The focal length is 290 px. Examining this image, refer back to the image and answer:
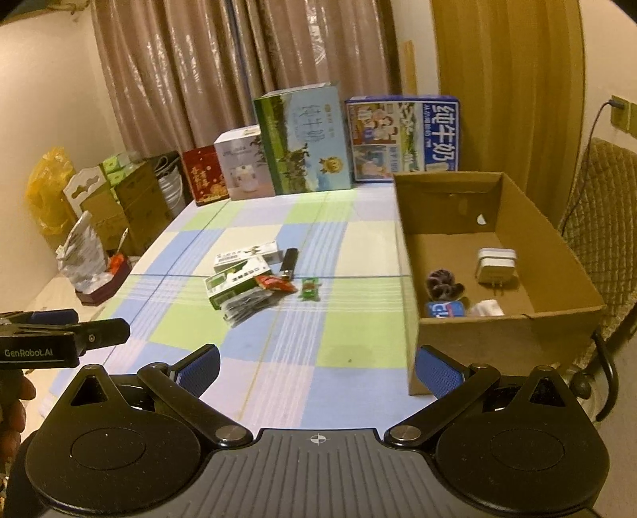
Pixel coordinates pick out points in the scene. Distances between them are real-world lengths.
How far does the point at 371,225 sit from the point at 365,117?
0.28m

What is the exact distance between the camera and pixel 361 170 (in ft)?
2.42

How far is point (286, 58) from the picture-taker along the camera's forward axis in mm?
1257

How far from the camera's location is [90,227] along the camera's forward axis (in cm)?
104.4

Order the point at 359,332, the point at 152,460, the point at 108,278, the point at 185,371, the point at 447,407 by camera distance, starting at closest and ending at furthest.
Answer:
the point at 152,460 < the point at 447,407 < the point at 185,371 < the point at 359,332 < the point at 108,278

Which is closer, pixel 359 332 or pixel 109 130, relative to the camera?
pixel 359 332

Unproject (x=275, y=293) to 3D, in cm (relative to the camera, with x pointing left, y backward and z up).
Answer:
(6.7, -49.4, -2.8)

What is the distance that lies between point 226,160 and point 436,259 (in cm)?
57.3

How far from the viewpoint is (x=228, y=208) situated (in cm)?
77.6

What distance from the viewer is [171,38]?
1176 millimetres

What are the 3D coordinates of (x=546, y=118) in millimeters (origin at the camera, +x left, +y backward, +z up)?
(-675, -590, 461)

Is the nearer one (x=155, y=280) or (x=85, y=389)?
(x=85, y=389)

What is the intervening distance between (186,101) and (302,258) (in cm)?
150.7

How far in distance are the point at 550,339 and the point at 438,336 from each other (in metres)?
0.13

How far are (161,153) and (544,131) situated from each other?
81.46 inches

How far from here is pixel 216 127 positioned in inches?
61.67

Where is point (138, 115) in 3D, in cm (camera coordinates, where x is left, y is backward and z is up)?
(119.5, -154.0, 108.2)

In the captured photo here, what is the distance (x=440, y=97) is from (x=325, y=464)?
74.6 centimetres

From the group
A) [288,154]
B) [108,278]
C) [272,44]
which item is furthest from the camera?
[272,44]

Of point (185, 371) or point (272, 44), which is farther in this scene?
point (272, 44)

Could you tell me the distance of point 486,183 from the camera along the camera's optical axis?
0.45m

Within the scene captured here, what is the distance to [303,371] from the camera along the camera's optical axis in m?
0.37

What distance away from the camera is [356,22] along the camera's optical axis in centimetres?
109.9
